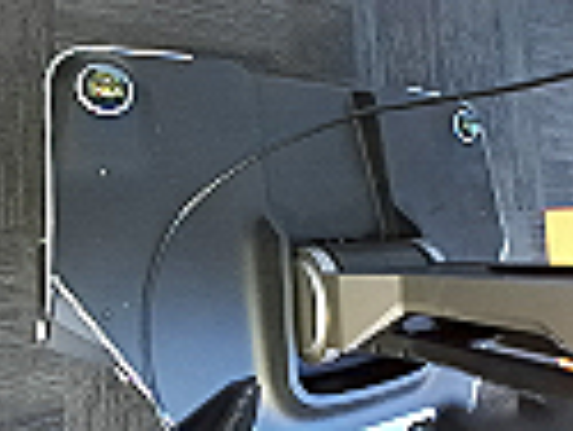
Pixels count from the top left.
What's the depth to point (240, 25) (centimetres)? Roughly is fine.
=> About 82cm.
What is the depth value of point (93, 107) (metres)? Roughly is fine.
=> About 0.43m.
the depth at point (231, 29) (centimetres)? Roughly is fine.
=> About 81cm.
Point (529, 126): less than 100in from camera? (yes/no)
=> Yes.
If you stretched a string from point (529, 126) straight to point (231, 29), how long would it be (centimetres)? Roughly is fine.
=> About 87cm.
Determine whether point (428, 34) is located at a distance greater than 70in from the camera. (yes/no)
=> No.
